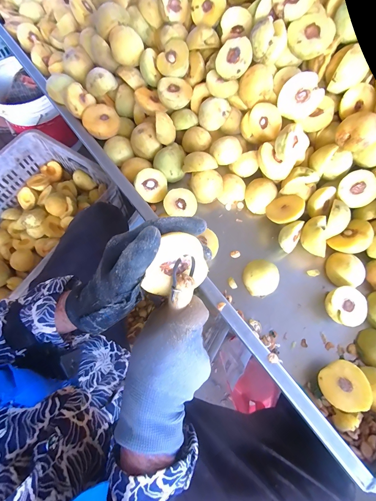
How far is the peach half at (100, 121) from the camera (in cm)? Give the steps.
Endpoints: (81, 122), (120, 122)
True size ~ 8.1 cm
Apparent size = 120 - 81 = 39 px
Focal length ~ 230 px
Distance = focal length * true size / apparent size = 230 * 8.1 / 39 = 47.8 cm
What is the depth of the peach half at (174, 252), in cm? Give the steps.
Endpoints: (145, 271), (208, 271)
True size ~ 6.4 cm
Apparent size = 208 - 145 = 63 px
Distance = focal length * true size / apparent size = 230 * 6.4 / 63 = 23.4 cm
